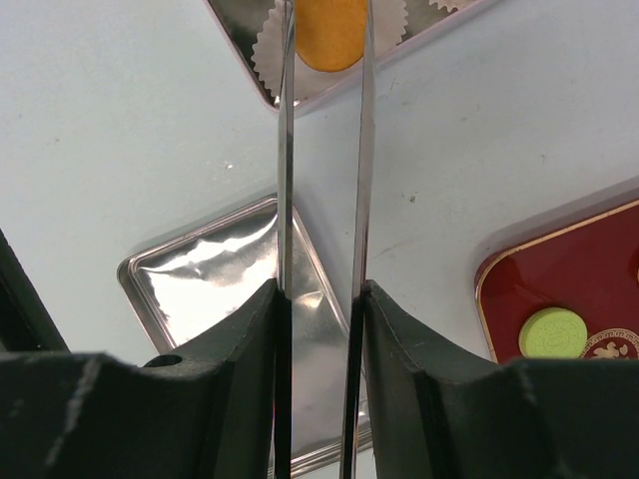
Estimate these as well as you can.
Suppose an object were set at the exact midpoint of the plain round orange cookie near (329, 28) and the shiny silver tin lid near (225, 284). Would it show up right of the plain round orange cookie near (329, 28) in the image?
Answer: no
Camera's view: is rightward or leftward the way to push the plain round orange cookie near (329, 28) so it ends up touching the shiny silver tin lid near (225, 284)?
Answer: leftward
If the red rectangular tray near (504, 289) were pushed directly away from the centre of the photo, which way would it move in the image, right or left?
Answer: right
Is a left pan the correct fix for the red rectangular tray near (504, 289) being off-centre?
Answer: no
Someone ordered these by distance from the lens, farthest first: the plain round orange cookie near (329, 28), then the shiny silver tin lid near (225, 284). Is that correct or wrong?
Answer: wrong
